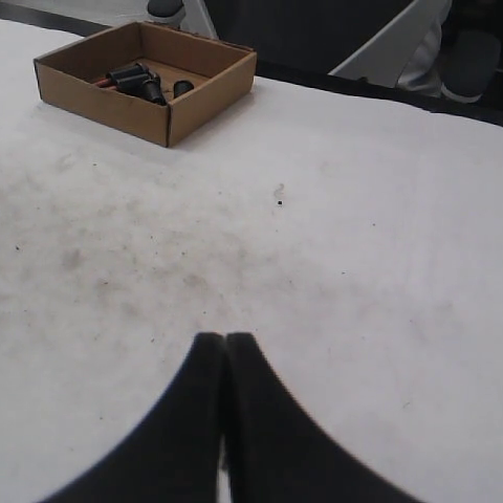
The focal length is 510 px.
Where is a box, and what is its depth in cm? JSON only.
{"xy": [152, 46], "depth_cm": 58.0}
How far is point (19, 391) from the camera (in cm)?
25.4
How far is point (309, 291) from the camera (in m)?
0.321
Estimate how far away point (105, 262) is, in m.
0.329
